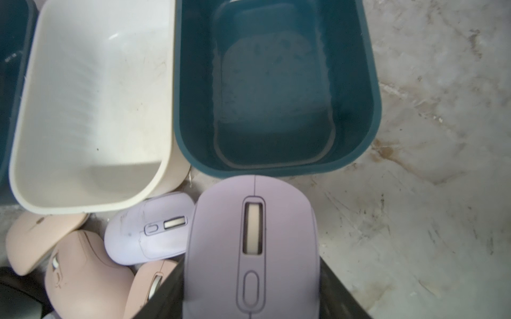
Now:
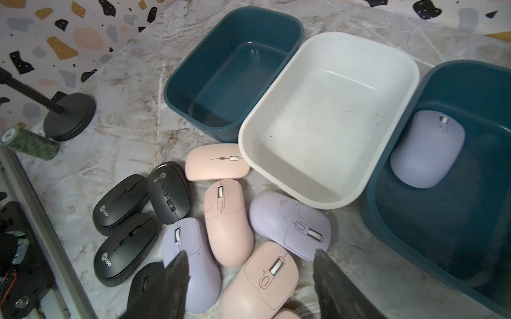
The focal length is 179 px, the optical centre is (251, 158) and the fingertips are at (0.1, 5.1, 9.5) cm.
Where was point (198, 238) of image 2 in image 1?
out of view
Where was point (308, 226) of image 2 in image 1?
[161, 220]
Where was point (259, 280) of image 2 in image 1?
out of view
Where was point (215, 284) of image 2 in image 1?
out of view
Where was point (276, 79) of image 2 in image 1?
[25, 85]
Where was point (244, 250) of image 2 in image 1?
[119, 298]
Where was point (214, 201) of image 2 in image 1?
[50, 280]
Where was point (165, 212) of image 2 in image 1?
out of view
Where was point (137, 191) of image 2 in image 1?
out of view
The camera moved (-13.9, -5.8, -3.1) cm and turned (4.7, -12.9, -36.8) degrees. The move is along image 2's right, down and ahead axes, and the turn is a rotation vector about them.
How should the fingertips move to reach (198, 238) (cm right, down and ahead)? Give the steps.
In image 1: out of view, so can't triangulate
Estimated depth ~ 24.0 cm
Right of the camera ~ -7.2 cm
Down from the camera ~ 10.0 cm
From the fingertips = (right, down, depth) - fingertips = (-7.2, 10.0, 24.0) - (0.1, 5.1, 9.5) = (-7.3, 4.9, 14.5) cm
Would closing now pinch that exact spot? no
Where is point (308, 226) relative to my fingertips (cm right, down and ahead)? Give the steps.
In image 1: (161, 220)
Lens distortion: small
Without the rotation = (161, 220) rotated by (-4.7, 12.9, 36.8) degrees = (182, 179)
Shift in x = 182 - 308 = -126 px
Pixels from centre = 182 - 251 = -69 px
Depth = (focal length * move right - pixels from centre * move ahead) / shift = (179 * (-13.9) - (-69) * (-3.1)) / (-126) = (-2488.1 - 213.9) / (-126) = -2702 / (-126) = 21.4 cm
Right of the camera ~ 6.8 cm
Down from the camera ~ 7.6 cm
From the fingertips = (right, down, depth) - fingertips = (6.8, 7.6, 21.4) - (0.1, 5.1, 9.5) = (6.7, 2.5, 11.9) cm
Would closing now pinch that exact spot? no
